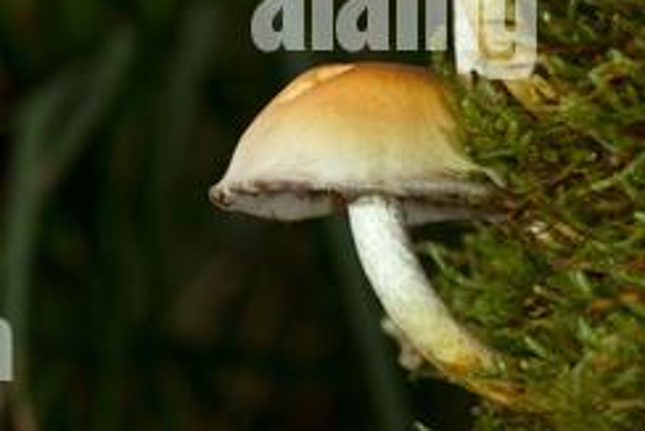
Distance of the lower mushroom at x=379, y=194 from the lens?
A. 0.397 m
B. 3.030 m
C. 1.539 m
D. 0.781 m
A. 0.397 m
What's the range from the camera to the mushroom cluster?
A. 2.730 m
B. 1.419 m
C. 0.383 m
D. 0.738 m
C. 0.383 m
How far does the lower mushroom at x=379, y=194 extend at its longest?
A. 0.054 m
B. 0.118 m
C. 0.258 m
D. 0.025 m
A. 0.054 m
